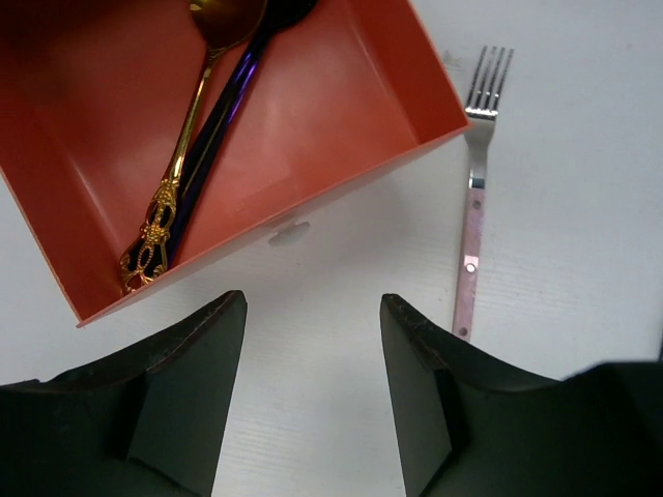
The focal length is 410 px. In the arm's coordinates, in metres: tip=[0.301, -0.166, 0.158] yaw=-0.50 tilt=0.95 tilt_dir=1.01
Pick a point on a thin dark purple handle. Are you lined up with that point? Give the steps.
Thin dark purple handle: at (199, 161)
Where the gripper would land if it went straight down: (304, 291)
Offset right in the picture ≈ -0.059 m
Offset up in the picture ≈ 0.072 m
Picture right, in the arm's axes = (cos(yaw), sin(yaw)) = (cos(-0.50), sin(-0.50)) = (0.878, -0.479)
Picture up, in the arm's axes = (-sin(yaw), cos(yaw)) = (0.479, 0.878)
Move = offset right · picture right + offset up · picture up = -0.059 · (0.878, -0.479) + 0.072 · (0.479, 0.878) = (-0.017, 0.091) m
Target = tip + move = (0.301, -0.166) + (-0.017, 0.091) = (0.284, -0.075) m
Distance to move = √((-0.017)² + 0.091²) = 0.093 m
Lined up (within 0.02 m)? 0.093 ≥ 0.02, so no
